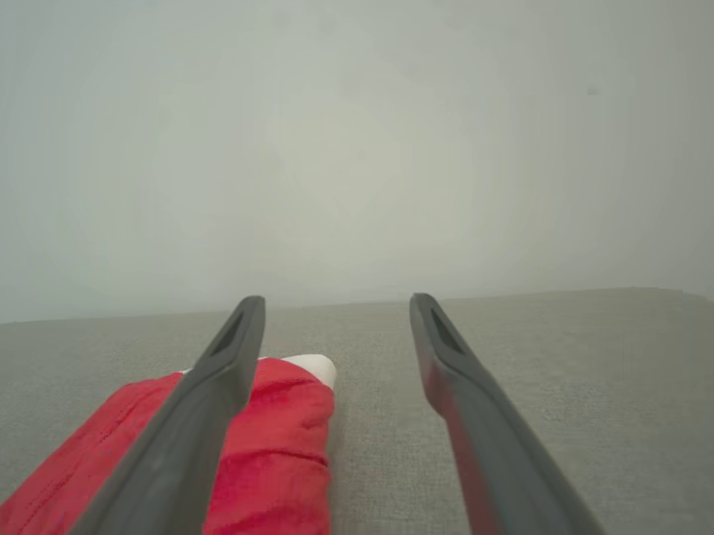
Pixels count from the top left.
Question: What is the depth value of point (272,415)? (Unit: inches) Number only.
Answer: 7.7

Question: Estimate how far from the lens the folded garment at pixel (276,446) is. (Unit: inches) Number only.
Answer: 7.0

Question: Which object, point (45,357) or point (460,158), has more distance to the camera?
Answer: point (460,158)

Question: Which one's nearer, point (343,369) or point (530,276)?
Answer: point (343,369)

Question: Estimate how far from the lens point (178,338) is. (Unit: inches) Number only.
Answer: 15.6

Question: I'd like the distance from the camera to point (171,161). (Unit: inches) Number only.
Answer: 21.5

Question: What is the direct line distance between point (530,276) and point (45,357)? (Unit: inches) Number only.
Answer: 25.2

